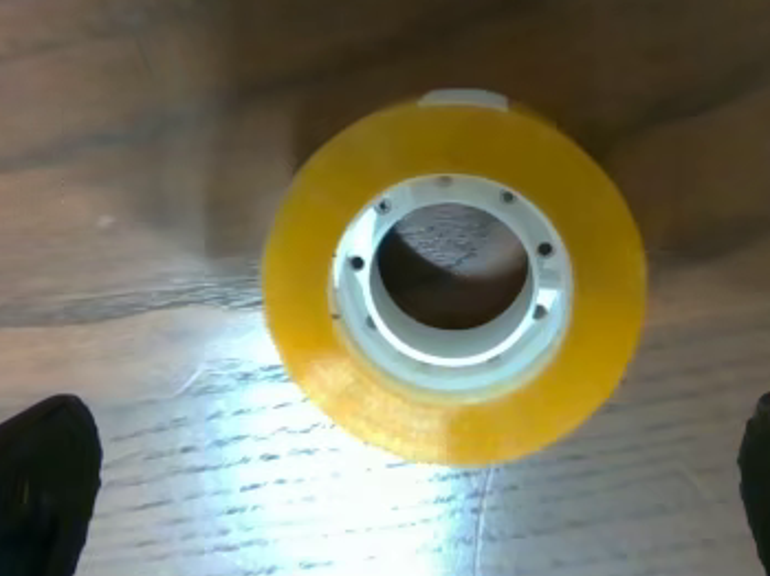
the tape roll breadth (m): 0.055
the tape roll distance from lens (m): 0.107
